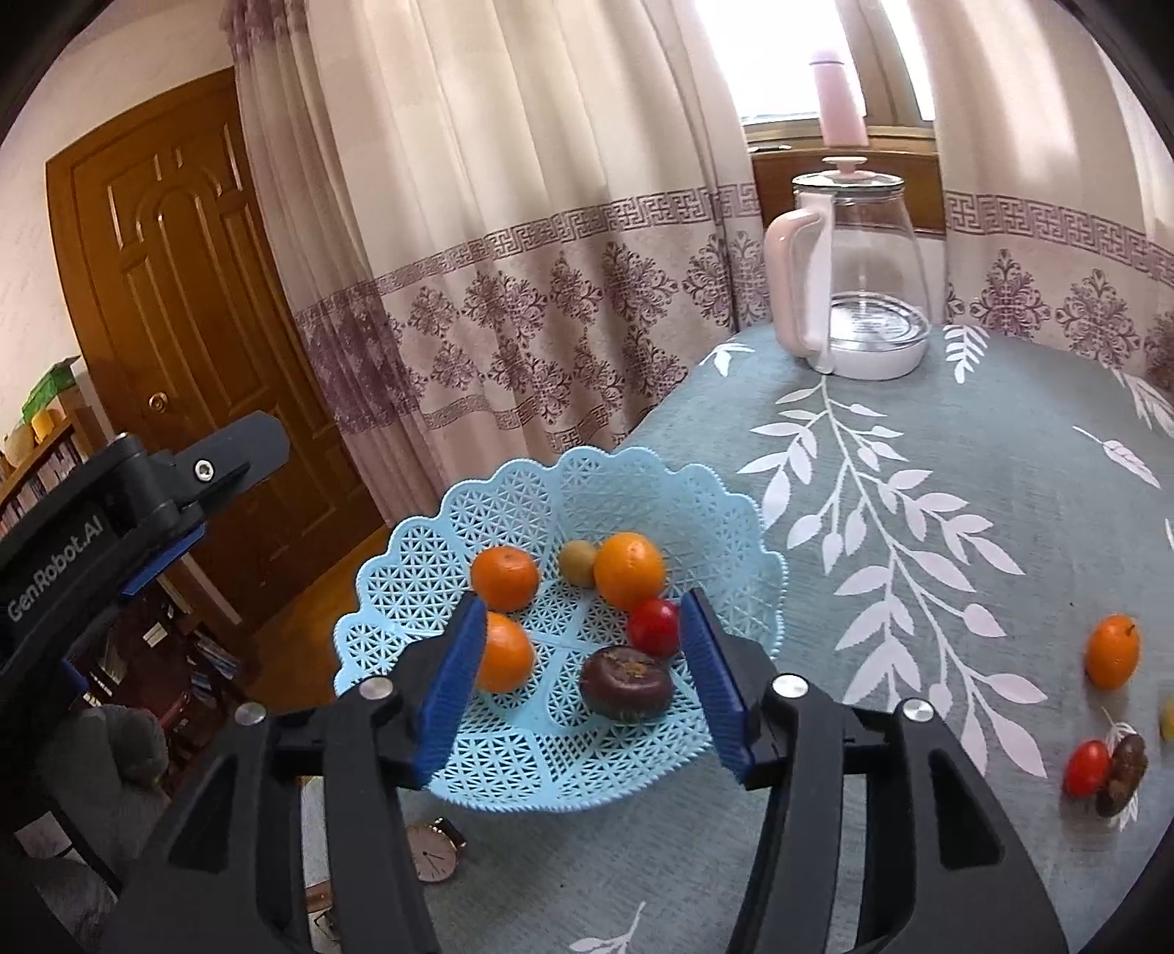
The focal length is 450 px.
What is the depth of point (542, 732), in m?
0.191
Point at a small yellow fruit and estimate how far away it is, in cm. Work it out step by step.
Position in the image: (577, 558)
Endpoints: (575, 585), (578, 540)
Span in the image = sqrt((578 - 575)^2 + (585 - 540)^2) = 45 px
True span ≈ 2.6 cm
Depth = focal length * true span / span in the image = 450 * 2.6 / 45 = 26.0 cm
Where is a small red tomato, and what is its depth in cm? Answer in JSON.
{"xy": [654, 617], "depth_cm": 20.7}
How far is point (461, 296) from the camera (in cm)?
90.8
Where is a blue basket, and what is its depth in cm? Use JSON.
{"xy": [527, 750], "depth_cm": 17.8}
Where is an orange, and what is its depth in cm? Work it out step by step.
Position in the image: (629, 564)
Endpoints: (595, 585), (660, 553)
Span in the image = sqrt((660 - 595)^2 + (585 - 553)^2) = 72 px
True span ≈ 3.8 cm
Depth = focal length * true span / span in the image = 450 * 3.8 / 72 = 23.8 cm
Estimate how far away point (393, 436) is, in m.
1.367
